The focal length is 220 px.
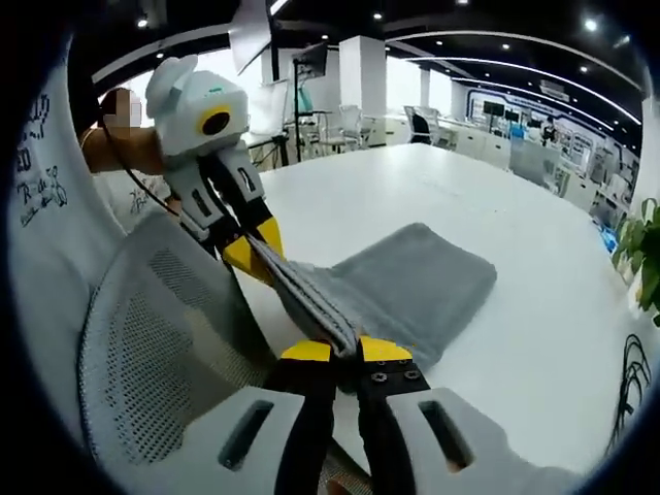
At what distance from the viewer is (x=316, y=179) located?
25.63 inches

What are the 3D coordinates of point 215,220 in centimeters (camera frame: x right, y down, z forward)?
(-10.1, -1.6, 15.2)

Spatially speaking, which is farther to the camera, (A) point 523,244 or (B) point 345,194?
(B) point 345,194

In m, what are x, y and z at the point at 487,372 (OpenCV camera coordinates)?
(0.168, 0.152, 0.173)

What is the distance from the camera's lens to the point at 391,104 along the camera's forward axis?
4.589 m

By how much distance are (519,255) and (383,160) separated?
0.647 meters

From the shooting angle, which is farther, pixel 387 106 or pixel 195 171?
pixel 387 106

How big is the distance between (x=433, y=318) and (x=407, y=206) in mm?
306

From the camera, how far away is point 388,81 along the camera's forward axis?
4.225 m

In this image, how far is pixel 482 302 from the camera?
255 mm

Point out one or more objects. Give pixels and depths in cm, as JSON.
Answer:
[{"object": "towel", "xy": [413, 284], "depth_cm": 29.3}]

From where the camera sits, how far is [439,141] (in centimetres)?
263.1

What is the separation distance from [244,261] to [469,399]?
261 millimetres

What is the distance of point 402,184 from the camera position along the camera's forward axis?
2.000 ft

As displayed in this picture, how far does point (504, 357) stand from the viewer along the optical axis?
0.596 ft

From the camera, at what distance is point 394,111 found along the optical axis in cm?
470.7

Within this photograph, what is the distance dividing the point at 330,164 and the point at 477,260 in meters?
0.631
